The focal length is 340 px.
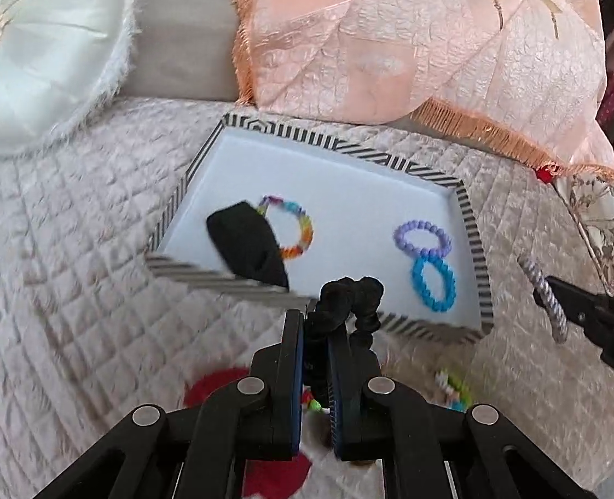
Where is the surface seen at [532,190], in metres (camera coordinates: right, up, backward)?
(0.437, 0.112, -0.541)

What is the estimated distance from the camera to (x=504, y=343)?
0.319 metres

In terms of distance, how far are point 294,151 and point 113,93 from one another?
26.0cm

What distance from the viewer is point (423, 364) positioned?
0.290 meters

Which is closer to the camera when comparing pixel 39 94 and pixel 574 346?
pixel 39 94

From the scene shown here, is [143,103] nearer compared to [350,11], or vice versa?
[350,11]

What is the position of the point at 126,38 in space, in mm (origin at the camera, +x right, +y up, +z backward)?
(-238, 274, -331)

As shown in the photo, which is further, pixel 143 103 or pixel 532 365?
pixel 143 103

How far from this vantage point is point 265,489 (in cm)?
19.2

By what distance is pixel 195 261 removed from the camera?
304 millimetres

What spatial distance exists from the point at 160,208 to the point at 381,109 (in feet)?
1.178

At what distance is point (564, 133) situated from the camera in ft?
1.775

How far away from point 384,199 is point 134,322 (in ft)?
1.030

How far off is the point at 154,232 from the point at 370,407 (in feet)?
0.827

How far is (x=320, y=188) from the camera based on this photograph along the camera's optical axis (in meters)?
0.396

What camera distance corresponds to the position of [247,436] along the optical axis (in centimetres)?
6.4

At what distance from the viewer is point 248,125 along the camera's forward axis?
15.95 inches

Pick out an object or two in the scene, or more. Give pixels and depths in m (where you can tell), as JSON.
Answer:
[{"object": "rainbow bead bracelet", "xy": [296, 225]}, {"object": "purple bead bracelet", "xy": [422, 236]}, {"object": "striped-rim tray", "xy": [471, 233], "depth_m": 0.373}, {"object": "black scrunchie", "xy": [348, 305]}, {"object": "blue bead bracelet", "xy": [434, 283]}]
